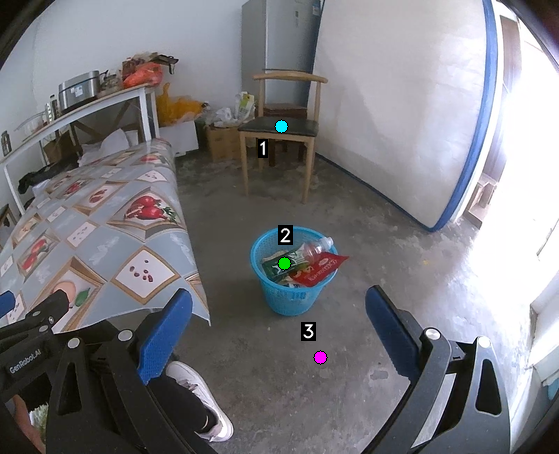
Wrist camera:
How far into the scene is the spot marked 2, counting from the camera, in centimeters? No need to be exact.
58 centimetres
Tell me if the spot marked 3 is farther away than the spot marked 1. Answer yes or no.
No
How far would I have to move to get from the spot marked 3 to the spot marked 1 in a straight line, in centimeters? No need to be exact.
104 centimetres
